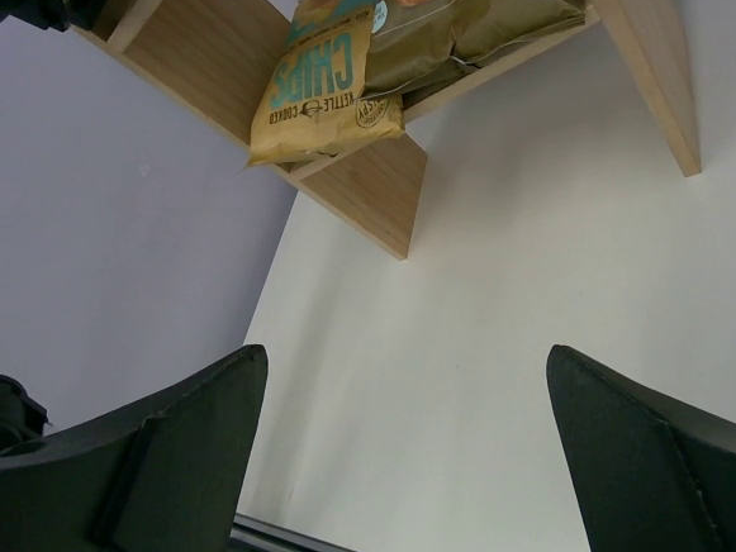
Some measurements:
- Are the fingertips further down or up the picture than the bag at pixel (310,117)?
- down
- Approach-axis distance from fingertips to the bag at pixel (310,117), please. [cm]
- about 36.8 centimetres
